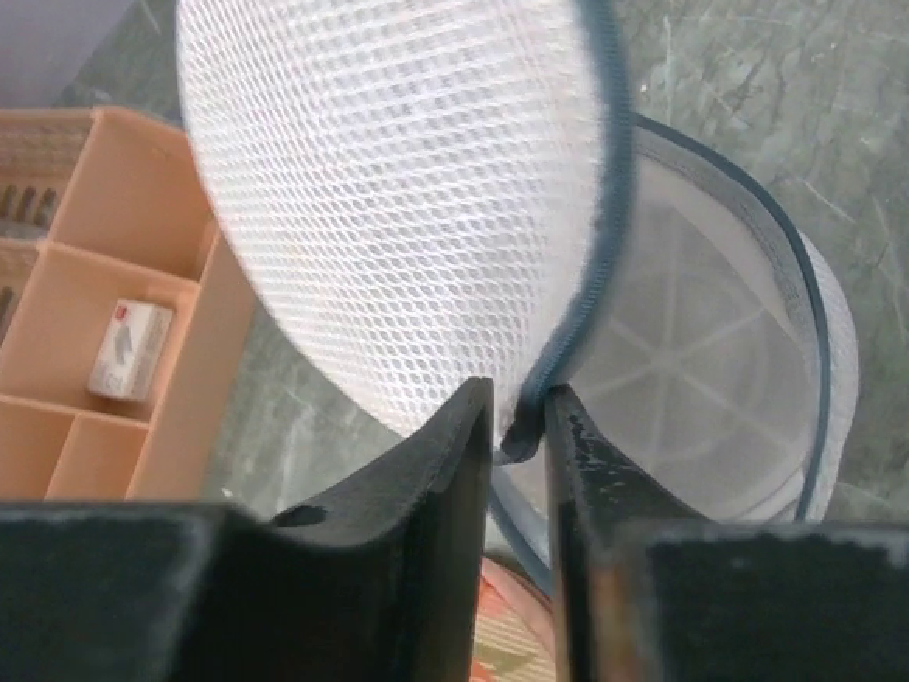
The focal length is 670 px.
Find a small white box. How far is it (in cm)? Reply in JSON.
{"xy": [139, 320], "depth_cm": 37.3}
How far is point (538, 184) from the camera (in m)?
0.14
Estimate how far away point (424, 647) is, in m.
0.07
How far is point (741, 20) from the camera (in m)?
0.35
